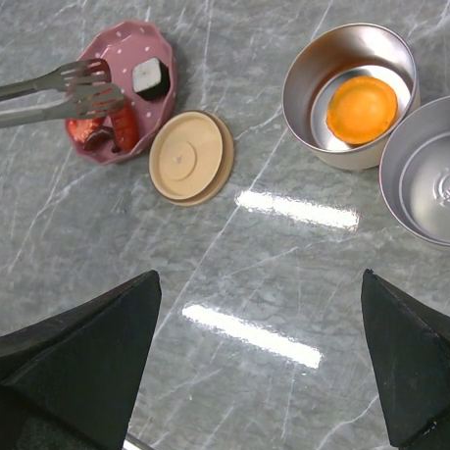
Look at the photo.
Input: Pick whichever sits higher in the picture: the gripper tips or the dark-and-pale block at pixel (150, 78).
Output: the dark-and-pale block at pixel (150, 78)
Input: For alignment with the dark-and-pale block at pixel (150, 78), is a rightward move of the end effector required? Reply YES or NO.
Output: NO
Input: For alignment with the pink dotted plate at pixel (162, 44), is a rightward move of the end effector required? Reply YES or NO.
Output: NO
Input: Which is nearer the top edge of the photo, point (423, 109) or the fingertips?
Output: point (423, 109)
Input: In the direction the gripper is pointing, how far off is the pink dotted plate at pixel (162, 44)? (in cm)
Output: 40.8 centimeters
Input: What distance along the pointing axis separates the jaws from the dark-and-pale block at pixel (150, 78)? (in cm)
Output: 35.9 centimeters
